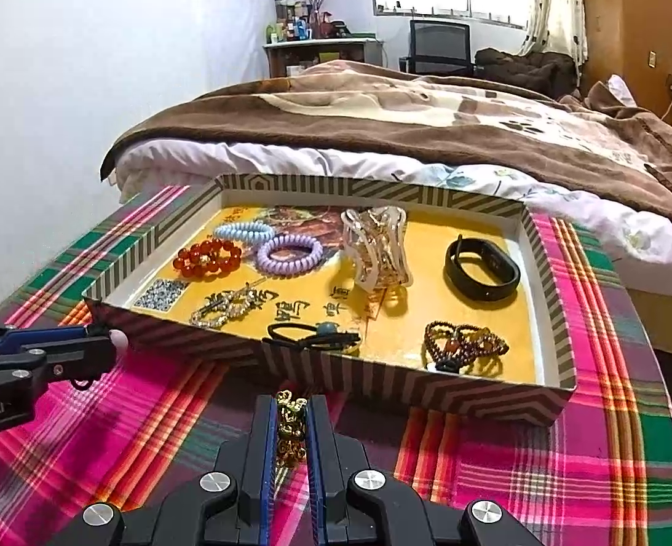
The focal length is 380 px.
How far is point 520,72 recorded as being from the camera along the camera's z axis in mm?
1939

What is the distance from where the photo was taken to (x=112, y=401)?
0.199 m

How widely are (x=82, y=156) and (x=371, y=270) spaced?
1524mm

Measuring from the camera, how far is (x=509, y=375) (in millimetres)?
212

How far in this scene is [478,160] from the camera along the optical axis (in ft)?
2.236

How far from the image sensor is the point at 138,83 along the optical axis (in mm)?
1432

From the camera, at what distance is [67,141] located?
1.162 metres

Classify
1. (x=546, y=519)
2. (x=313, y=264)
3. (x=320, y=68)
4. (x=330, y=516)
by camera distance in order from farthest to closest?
(x=320, y=68)
(x=313, y=264)
(x=546, y=519)
(x=330, y=516)

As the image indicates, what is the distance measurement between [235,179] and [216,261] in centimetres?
14.3

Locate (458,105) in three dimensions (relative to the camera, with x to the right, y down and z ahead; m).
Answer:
(0.416, -0.555, 1.120)

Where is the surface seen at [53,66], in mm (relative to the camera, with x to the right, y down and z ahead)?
(-1035, -848, 995)

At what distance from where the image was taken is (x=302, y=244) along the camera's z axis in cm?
32.5

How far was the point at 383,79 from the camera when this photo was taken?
1.294 m

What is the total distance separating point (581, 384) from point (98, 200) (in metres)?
1.699

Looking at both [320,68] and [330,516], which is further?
[320,68]

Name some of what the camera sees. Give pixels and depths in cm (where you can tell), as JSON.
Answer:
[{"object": "gold chain", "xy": [289, 431]}, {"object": "black band", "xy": [481, 268]}, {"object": "striped tray", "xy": [387, 385], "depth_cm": 19.0}]

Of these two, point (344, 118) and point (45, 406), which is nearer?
point (45, 406)

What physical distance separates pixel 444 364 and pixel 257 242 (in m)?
0.190
